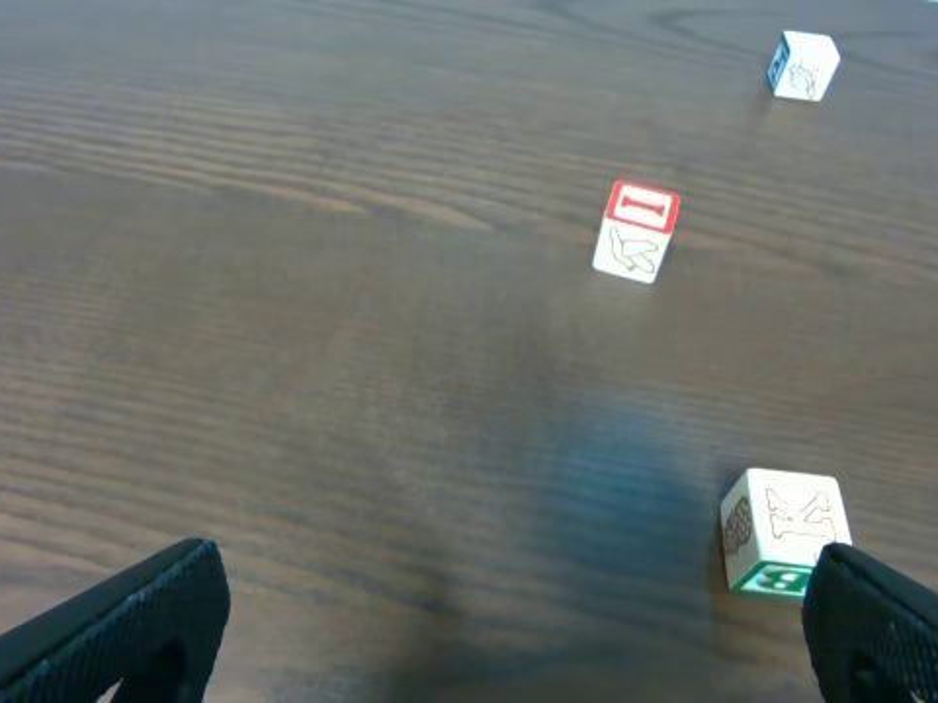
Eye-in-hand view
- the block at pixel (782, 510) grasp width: 3.8 centimeters
